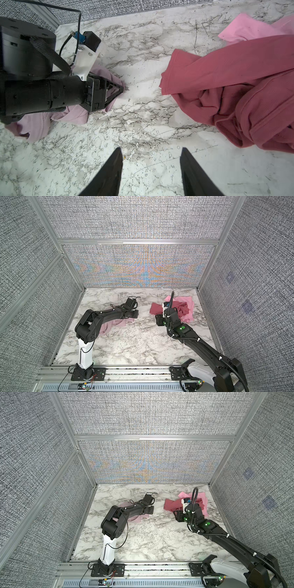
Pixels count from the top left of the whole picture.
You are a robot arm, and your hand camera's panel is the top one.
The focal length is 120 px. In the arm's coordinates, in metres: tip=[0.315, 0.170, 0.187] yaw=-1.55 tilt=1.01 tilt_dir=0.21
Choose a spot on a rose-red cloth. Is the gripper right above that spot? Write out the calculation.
Rose-red cloth: at (243, 81)
Where the gripper would land: (175, 156)
Offset right in the image: about 0.131 m
Offset up in the image: about 0.099 m
Image right, in the arm's axes = (cos(yaw), sin(yaw)) = (cos(-1.55), sin(-1.55)) = (0.021, -1.000)
Image up, in the arm's axes = (-sin(yaw), cos(yaw)) = (1.000, 0.021)
Move = offset right * image right + offset up * image up = 0.131 * (0.021, -1.000) + 0.099 * (1.000, 0.021) = (0.102, -0.129) m
Target = tip + move = (0.315, 0.170) + (0.102, -0.129) = (0.417, 0.041) m
Distance to move = sqrt(0.102^2 + (-0.129)^2) = 0.164 m
Lined up (within 0.02 m)? 0.164 >= 0.02, so no
